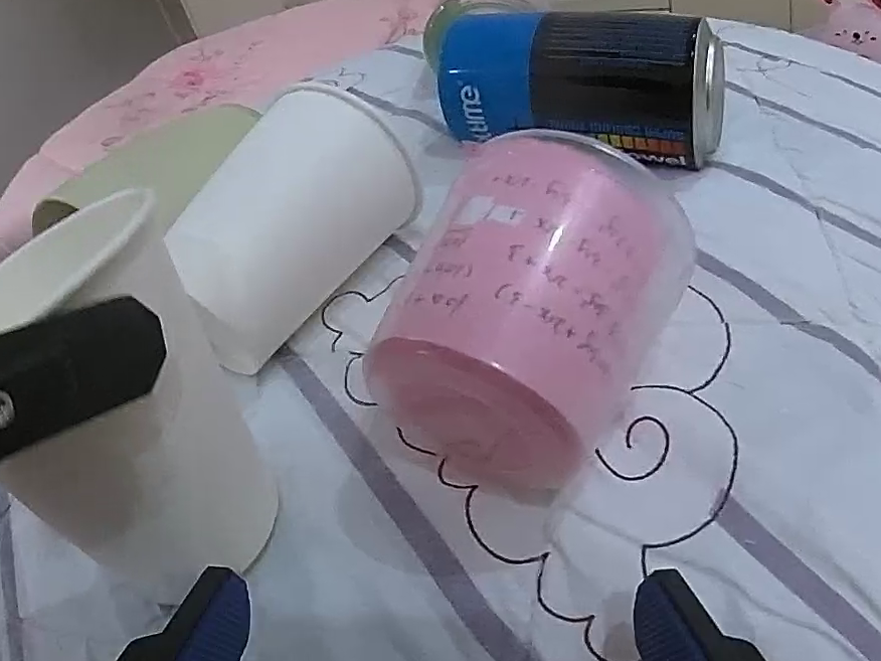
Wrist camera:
Q: Which side of the white cup at pixel (318, 184) is the midpoint between the white cup at pixel (318, 184) and the pink cup at pixel (513, 339), left or right?
A: Right
Q: Would the blue-and-black can at pixel (637, 85) need a longer hook than the pink cup at pixel (513, 339) to pull it in to the camera?
A: Yes
Q: Split the photo with one vertical cut so the pink cup at pixel (513, 339) and the white cup at pixel (318, 184) land in different parts: is the pink cup at pixel (513, 339) in the left or right part?
A: Right
Q: Suppose a depth-based mist overlay is applied to the picture. Which of the blue-and-black can at pixel (637, 85) or the pink cup at pixel (513, 339) would be hidden less by the mist?
A: The pink cup
Q: Scanning upward from the bottom edge of the image, which of the pink cup at pixel (513, 339) or the blue-and-black can at pixel (637, 85) do you hit first?
A: The pink cup
Q: After rotating the image 180 degrees, would the white cup at pixel (318, 184) be shown higher than the pink cup at pixel (513, 339)?
A: No
